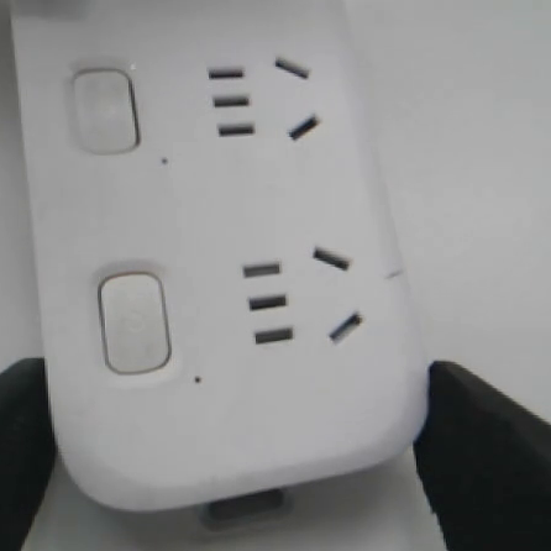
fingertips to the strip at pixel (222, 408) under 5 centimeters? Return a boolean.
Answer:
True
